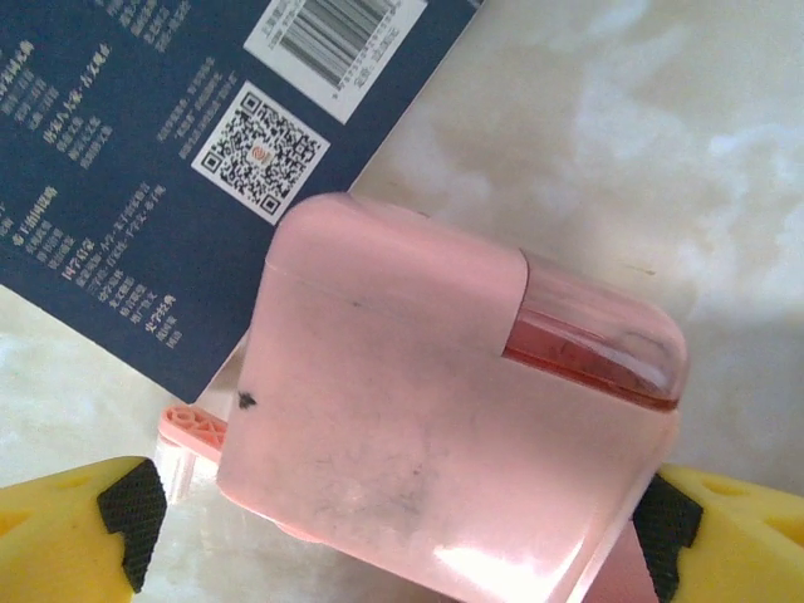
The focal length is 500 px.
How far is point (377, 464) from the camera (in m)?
0.089
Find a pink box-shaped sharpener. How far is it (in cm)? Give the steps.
Location: (440, 415)
Edges: (250, 333), (647, 486)
Apparent size = sqrt((647 - 250)^2 + (486 - 333)^2) = 425 px
True size ≈ 7.4 cm
Distance = focal length * true size / apparent size = 500 * 7.4 / 425 = 8.7 cm
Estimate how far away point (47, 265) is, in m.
0.122
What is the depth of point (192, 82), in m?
0.117
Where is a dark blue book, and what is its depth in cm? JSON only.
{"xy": [151, 163], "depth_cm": 12.0}
